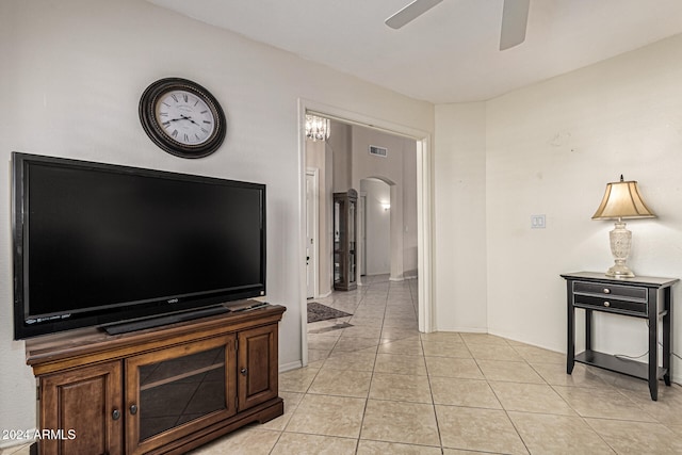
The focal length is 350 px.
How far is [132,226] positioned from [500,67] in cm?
315

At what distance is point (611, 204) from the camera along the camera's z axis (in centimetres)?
266

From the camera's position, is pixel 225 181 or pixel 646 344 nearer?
pixel 225 181

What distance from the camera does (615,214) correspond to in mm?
2602

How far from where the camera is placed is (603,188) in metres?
2.94

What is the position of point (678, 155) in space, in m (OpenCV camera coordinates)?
(2.49, -0.53, 2.55)

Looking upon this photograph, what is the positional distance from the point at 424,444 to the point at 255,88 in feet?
8.46

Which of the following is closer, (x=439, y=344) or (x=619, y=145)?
(x=619, y=145)

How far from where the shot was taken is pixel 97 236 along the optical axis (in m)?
1.59

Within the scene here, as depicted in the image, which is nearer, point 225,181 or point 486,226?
point 225,181

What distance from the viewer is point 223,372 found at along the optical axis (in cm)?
187

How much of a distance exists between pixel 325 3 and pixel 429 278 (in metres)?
2.81

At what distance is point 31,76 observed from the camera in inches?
70.9

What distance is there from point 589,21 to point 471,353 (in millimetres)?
2772

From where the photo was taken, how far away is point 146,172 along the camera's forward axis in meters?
1.75

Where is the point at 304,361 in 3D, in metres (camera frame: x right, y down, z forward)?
(-0.30, 1.11, 2.86)

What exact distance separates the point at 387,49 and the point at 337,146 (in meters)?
4.30

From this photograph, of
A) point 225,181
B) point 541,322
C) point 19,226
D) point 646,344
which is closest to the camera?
point 19,226

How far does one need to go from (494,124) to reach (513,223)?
1096mm

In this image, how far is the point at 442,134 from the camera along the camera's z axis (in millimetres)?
3938

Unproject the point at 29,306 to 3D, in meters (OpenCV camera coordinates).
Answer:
(-1.28, 0.32, 1.42)

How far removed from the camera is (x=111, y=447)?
4.85ft

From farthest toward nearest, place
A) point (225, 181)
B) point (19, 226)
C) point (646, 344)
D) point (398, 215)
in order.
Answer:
point (398, 215) → point (646, 344) → point (225, 181) → point (19, 226)
